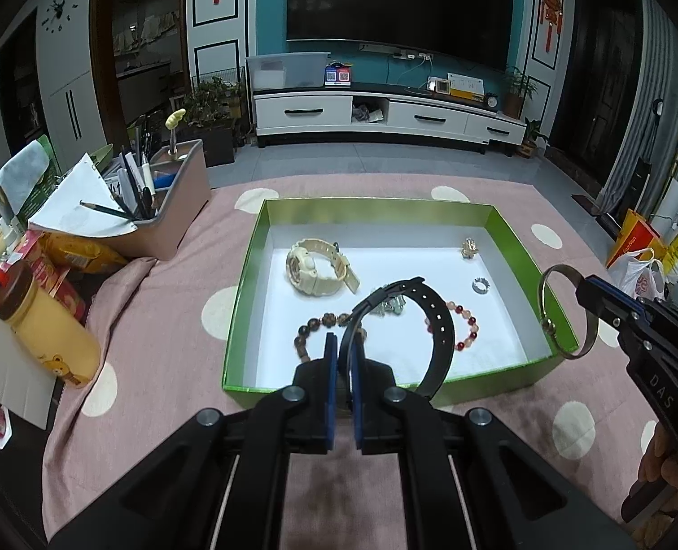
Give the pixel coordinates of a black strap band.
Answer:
[436,326]

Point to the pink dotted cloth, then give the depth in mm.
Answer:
[163,326], 250 mm

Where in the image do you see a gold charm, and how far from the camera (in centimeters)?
(469,248), 32.3 centimeters

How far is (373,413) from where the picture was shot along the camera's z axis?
70 mm

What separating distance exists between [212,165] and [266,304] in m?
1.545

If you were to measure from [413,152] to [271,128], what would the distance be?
0.940m

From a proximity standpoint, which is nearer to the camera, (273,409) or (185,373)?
(273,409)

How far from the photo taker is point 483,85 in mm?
1598

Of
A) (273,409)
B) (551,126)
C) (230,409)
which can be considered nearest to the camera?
(273,409)

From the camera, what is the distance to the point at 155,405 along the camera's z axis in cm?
19.1

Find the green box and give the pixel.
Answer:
(378,204)

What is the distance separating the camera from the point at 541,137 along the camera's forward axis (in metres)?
1.888

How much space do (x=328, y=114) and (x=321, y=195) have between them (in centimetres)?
139.8

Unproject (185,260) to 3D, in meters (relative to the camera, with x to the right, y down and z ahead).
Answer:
(-0.198, -0.018, 0.316)

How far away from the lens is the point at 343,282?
301 mm

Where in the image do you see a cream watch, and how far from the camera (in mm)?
(313,266), 265 mm

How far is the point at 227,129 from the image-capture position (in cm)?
133.4

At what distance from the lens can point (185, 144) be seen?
13.92 inches

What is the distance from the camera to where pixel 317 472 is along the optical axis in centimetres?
17.1

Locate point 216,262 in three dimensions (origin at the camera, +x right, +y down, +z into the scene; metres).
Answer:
(-0.151, -0.014, 0.316)

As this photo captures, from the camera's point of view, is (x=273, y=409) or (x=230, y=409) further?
(x=230, y=409)

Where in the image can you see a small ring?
(480, 285)

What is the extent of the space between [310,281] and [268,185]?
246mm
